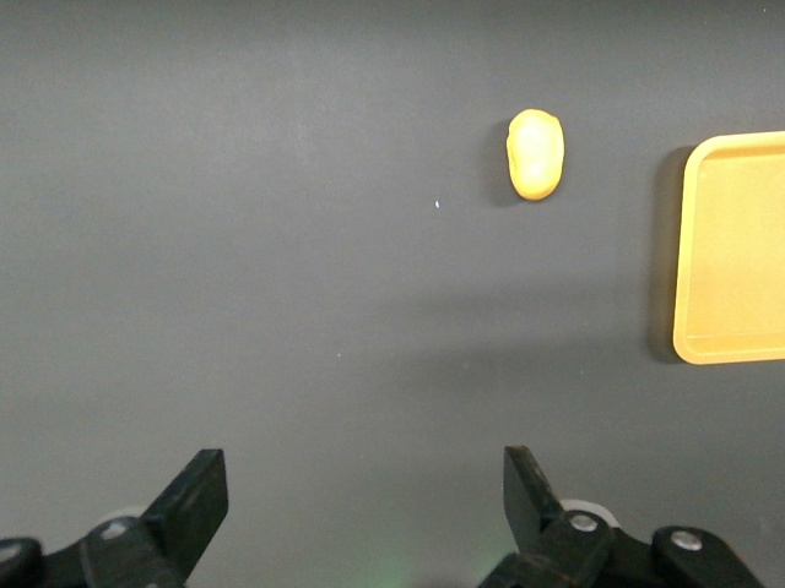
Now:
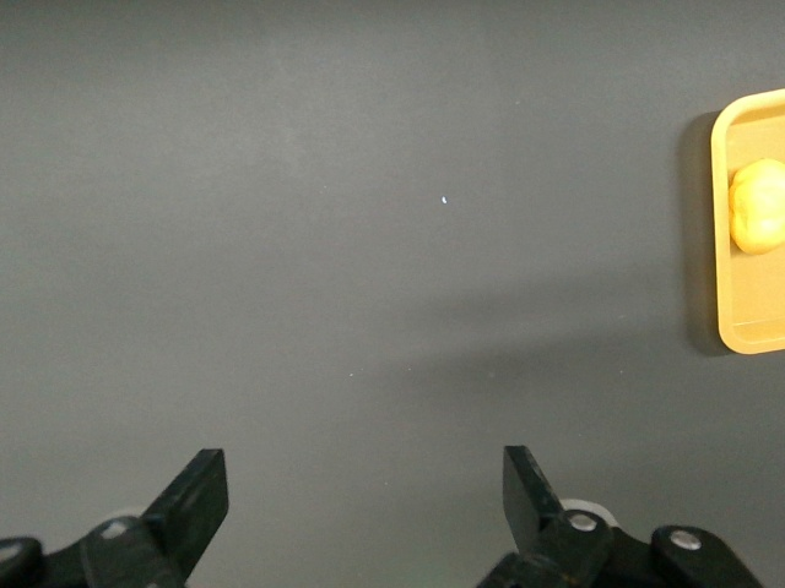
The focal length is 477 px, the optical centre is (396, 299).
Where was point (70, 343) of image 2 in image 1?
[79, 306]
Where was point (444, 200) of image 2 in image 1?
[437, 204]
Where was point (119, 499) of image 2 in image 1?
[113, 455]
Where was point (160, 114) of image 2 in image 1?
[183, 101]
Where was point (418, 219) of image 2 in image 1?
[413, 219]
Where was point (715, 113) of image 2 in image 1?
[689, 148]
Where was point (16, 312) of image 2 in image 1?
[30, 273]
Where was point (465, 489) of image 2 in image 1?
[434, 469]
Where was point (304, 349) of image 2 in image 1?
[298, 329]
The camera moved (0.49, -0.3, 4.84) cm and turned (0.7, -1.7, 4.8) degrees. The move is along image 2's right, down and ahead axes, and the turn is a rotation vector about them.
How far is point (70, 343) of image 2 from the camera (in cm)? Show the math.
Match in image 1: (79, 306)
Lens distortion: small
With the camera's turn undone = (79, 306) rotated by (-0.7, 1.7, -4.8) degrees = (101, 337)
Shift in x = 101 - 70 = 31 px
Pixels from centre = 101 - 396 = -295 px
Depth = (focal length · move right - pixels from centre · move ahead) / shift = (477 · 0.49 - (-295) · 4.84) / 31 = (233.73 - (-1427.8)) / 31 = 1661.53 / 31 = 53.6 cm
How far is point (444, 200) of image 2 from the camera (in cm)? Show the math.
Match in image 1: (437, 204)
Lens distortion: small
With the camera's turn undone = (437, 204) rotated by (-0.7, 1.7, -4.8) degrees = (443, 206)
Shift in y = 206 - 200 = 6 px, too small to triangulate
Estimated depth ≈ 49.8 cm
